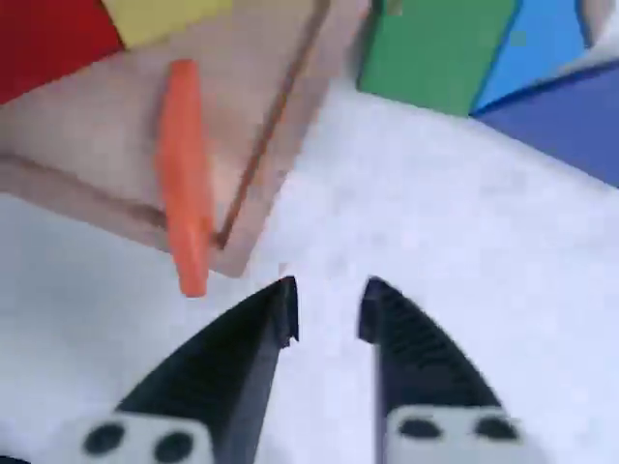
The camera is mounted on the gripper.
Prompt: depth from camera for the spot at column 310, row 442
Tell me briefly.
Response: 9.1in or so.

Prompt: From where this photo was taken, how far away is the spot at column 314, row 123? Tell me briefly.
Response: About 6.0in from the camera.

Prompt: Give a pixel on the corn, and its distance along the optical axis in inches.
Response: I don't see the corn anywhere in the frame.

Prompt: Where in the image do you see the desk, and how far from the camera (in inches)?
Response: column 455, row 241, 6.7in

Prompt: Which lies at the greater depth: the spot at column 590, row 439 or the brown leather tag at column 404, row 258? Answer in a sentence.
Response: This photo doesn't show any brown leather tag.

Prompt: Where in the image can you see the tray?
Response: column 281, row 144

